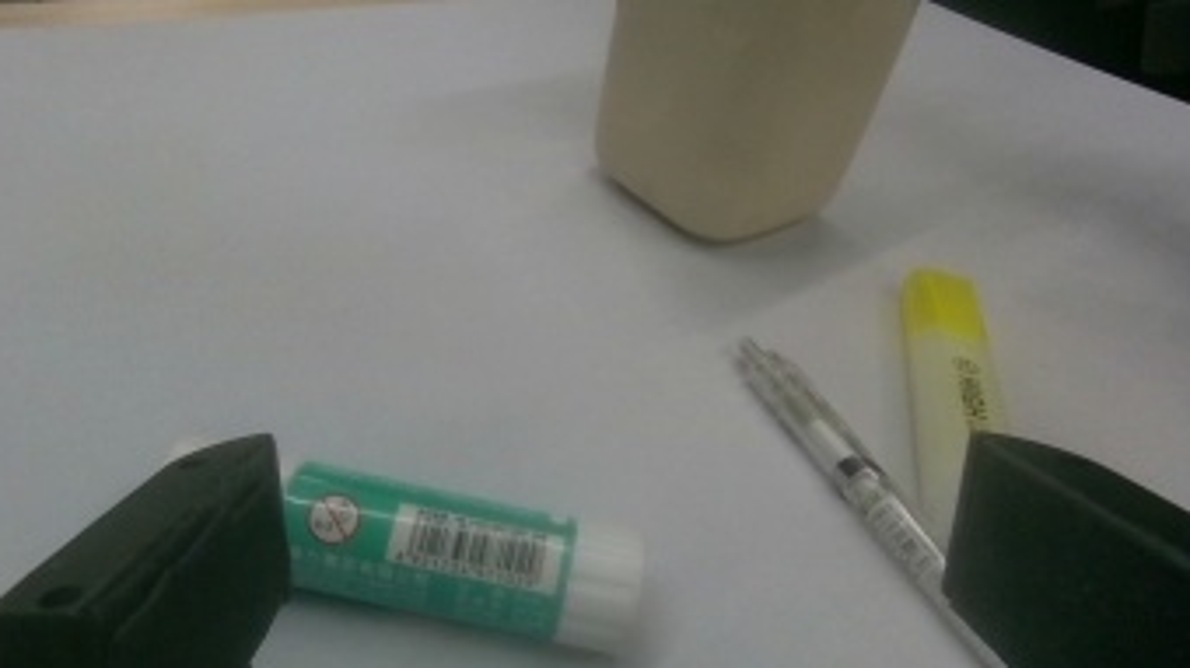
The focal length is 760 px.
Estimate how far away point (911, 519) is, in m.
0.187
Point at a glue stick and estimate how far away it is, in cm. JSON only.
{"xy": [456, 557], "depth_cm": 14.4}
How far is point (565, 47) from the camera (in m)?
0.412
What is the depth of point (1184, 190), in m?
0.389
